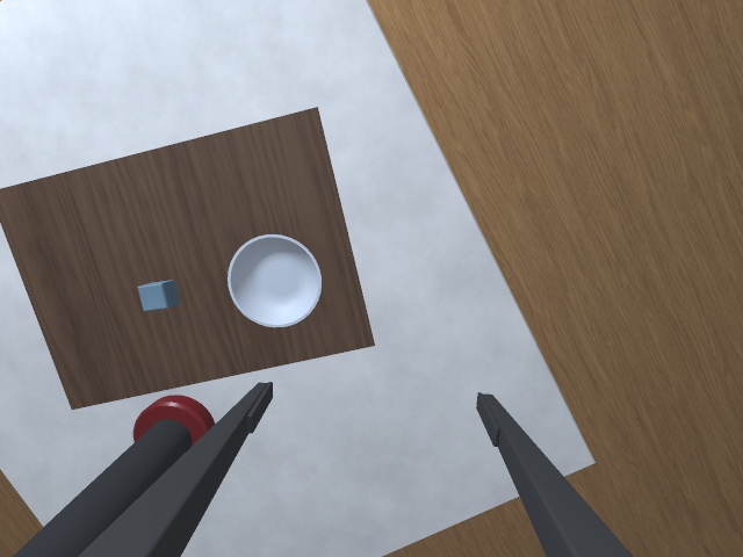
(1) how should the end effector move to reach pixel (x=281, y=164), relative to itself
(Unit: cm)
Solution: Left 10.4 cm, up 11.3 cm, forward 27.5 cm.
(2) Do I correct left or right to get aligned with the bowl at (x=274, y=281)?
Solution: Left.
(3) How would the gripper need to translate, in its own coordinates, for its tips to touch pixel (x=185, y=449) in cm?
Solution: Left 21.3 cm, down 19.4 cm, forward 22.6 cm.
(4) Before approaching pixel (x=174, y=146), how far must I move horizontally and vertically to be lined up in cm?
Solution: Left 21.7 cm, up 13.1 cm.
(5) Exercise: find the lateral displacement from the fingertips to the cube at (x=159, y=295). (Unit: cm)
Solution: Left 23.1 cm.
